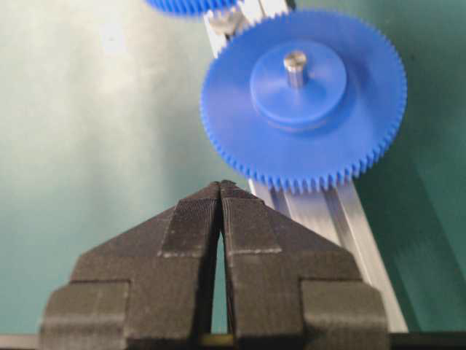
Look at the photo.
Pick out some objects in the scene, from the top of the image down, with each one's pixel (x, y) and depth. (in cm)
1. silver metal shaft: [295, 63]; 25.0 cm
2. blue plastic gear: [326, 133]; 26.3 cm
3. aluminum rail: [338, 214]; 27.3 cm

